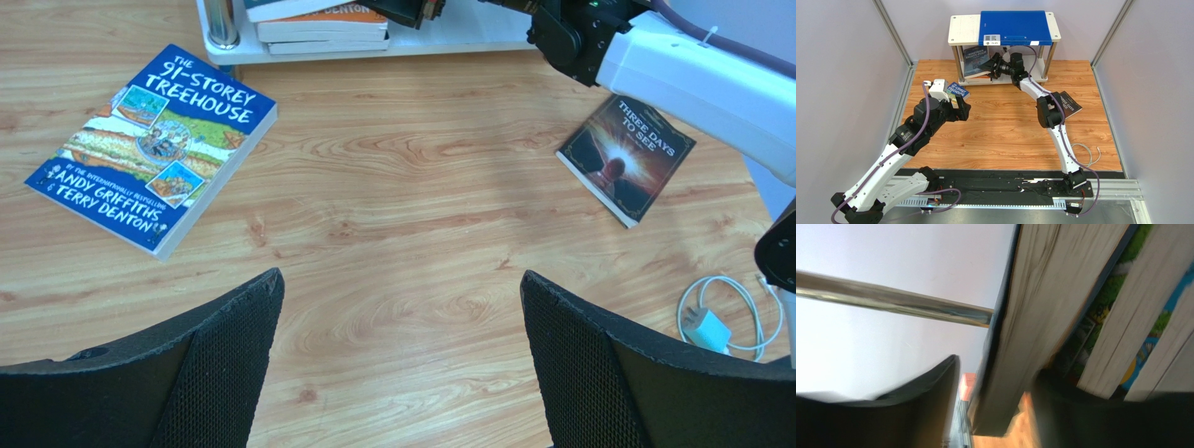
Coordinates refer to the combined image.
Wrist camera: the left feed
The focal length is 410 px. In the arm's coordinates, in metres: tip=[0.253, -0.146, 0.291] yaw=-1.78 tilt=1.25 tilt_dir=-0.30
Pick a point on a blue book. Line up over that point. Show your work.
Blue book: at (150, 145)
Spot straight below the gripper: (327, 342)
Offset right in the picture ~ -0.189 m
Offset up in the picture ~ 0.176 m
Picture right, in the arm's axes = (cos(yaw), sin(yaw)) = (cos(-1.78), sin(-1.78)) = (-0.208, -0.978)
Picture up, in the arm's axes = (-sin(yaw), cos(yaw)) = (0.978, -0.208)
Move = offset right * picture right + offset up * picture up = -0.189 * (-0.208, -0.978) + 0.176 * (0.978, -0.208) = (0.211, 0.148) m
Target = tip + move = (0.253, -0.146) + (0.211, 0.148) = (0.464, 0.002) m
Length of the move = sqrt(0.211**2 + 0.148**2) = 0.258 m
Already lined up (within 0.02 m)? 0.258 >= 0.02, so no
